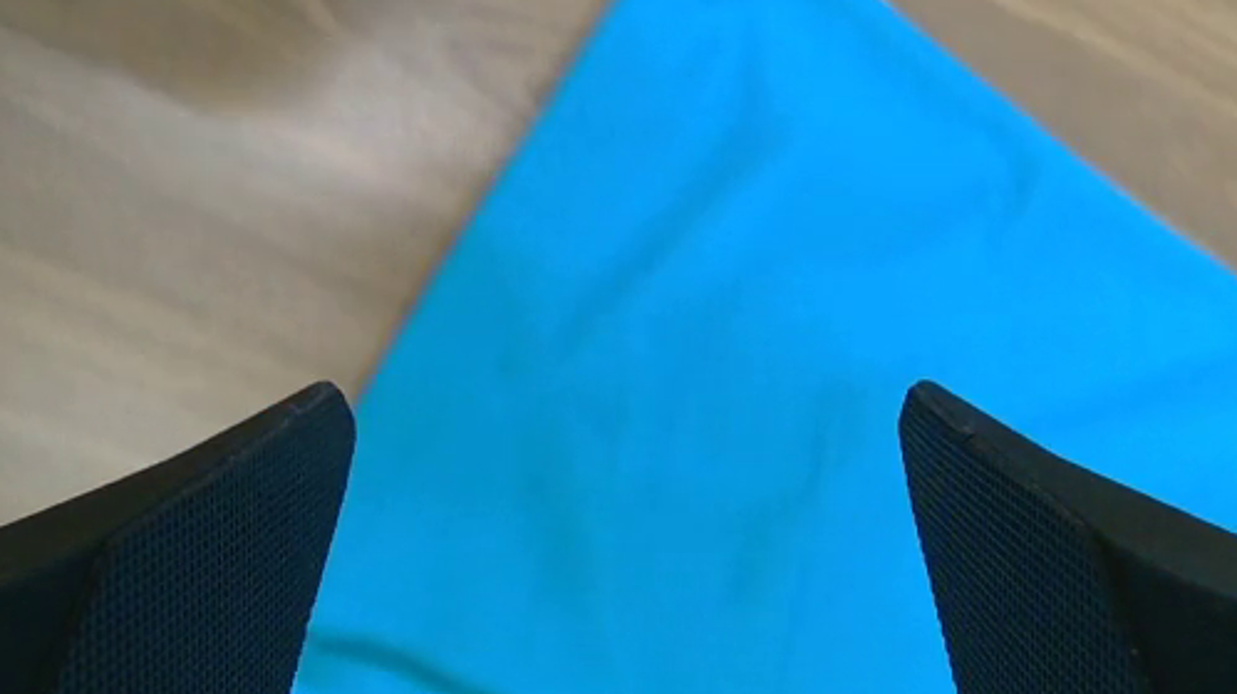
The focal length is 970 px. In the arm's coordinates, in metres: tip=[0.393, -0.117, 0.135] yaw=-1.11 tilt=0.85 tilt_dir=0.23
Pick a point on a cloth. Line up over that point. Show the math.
Cloth: at (623, 623)
Where the gripper would land: (533, 335)
Offset right in the picture: about 0.024 m
Offset up in the picture: about -0.082 m
Picture right, in the arm's axes = (cos(yaw), sin(yaw)) = (cos(-1.11), sin(-1.11)) = (0.445, -0.896)
Picture up, in the arm's axes = (-sin(yaw), cos(yaw)) = (0.896, 0.445)
Move = offset right * picture right + offset up * picture up = 0.024 * (0.445, -0.896) + (-0.082) * (0.896, 0.445) = (-0.063, -0.058) m
Goal = tip + move = (0.393, -0.117) + (-0.063, -0.058) = (0.330, -0.175) m
Length of the move = sqrt((-0.063)^2 + (-0.058)^2) = 0.086 m
Already lined up (within 0.02 m)? 0.086 >= 0.02, so no
